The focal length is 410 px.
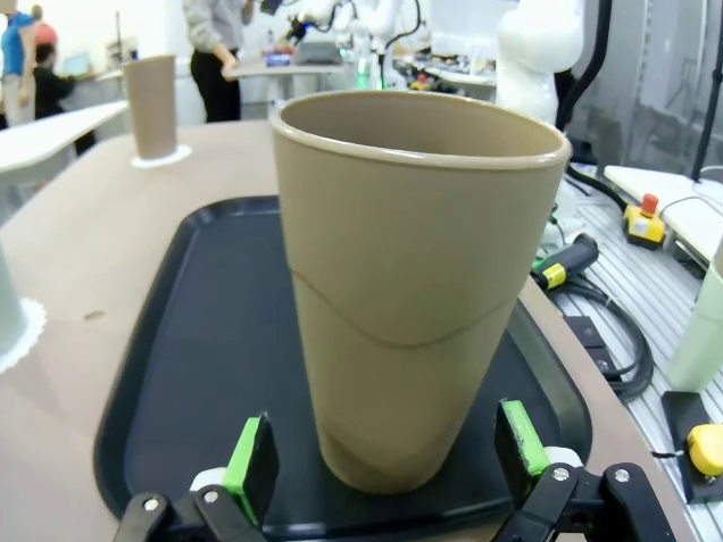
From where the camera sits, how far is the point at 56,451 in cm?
17.0

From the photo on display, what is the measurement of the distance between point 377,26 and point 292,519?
6.686 feet

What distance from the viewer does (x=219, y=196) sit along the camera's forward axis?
44.9 cm

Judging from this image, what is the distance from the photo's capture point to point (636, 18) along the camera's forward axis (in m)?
2.432

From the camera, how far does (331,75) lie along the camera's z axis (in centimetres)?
212.5

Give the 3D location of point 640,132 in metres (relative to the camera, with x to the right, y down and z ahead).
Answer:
(2.420, -1.218, 2.880)

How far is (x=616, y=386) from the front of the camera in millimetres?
392

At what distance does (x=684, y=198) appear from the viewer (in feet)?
2.581

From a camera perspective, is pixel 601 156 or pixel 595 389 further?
pixel 601 156

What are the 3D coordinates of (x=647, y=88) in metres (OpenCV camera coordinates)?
(2.359, -1.528, 2.601)

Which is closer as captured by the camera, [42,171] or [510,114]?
[510,114]

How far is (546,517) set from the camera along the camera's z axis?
0.235 feet

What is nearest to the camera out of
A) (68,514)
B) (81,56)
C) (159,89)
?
(68,514)

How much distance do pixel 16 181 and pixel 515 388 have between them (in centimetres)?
114.5

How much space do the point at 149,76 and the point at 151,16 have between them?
329.5 cm

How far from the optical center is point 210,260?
0.332 meters

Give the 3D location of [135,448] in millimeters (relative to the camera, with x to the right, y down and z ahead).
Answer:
(-120, 93, 182)

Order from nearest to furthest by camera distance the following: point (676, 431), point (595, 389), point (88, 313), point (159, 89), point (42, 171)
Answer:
point (595, 389)
point (88, 313)
point (676, 431)
point (159, 89)
point (42, 171)

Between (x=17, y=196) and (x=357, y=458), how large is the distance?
269.1 cm

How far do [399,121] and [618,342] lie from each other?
1.607ft

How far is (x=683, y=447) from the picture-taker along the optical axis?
31.6 cm

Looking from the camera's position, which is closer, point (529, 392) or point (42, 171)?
point (529, 392)

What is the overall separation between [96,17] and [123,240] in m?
4.431
